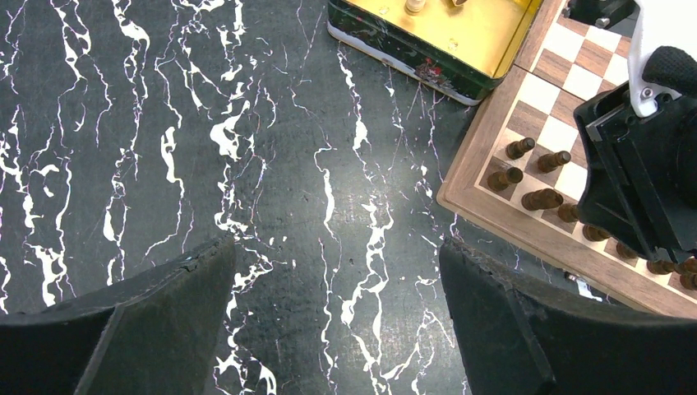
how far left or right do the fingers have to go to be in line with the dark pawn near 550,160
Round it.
right: 18 cm

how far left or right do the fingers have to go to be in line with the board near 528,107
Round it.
right: 17 cm

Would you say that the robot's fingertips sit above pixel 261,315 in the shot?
yes

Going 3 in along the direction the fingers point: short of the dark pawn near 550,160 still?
yes

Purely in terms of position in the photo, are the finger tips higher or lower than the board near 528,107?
lower

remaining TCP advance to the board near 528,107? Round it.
~19 cm

